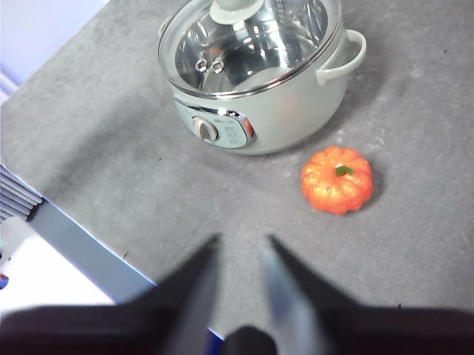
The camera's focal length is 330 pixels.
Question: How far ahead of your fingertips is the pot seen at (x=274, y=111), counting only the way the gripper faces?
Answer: about 11 inches

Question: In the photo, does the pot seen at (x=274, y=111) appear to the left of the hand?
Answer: nope

